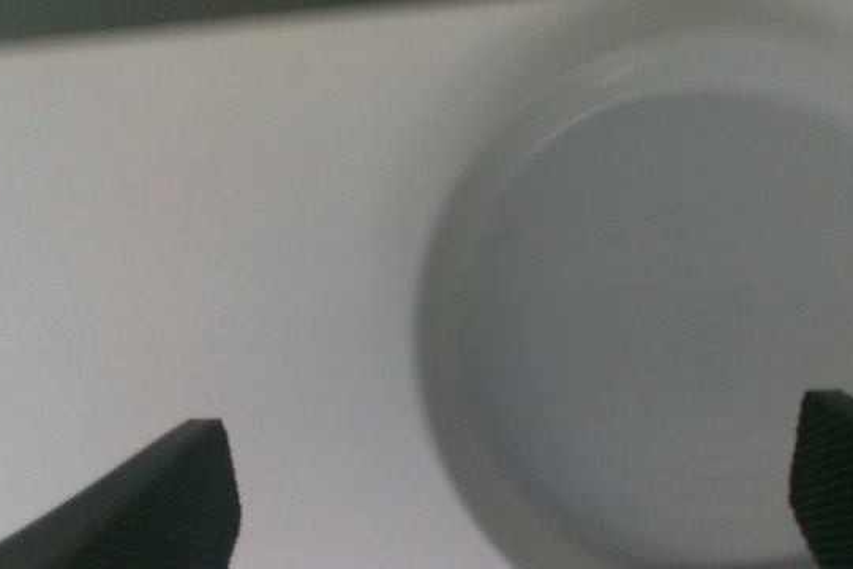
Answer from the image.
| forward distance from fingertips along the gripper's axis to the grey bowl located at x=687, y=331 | 0.10m |
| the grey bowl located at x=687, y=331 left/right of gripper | right |
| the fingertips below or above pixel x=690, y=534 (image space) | above |
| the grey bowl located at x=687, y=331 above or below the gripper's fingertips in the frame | above |
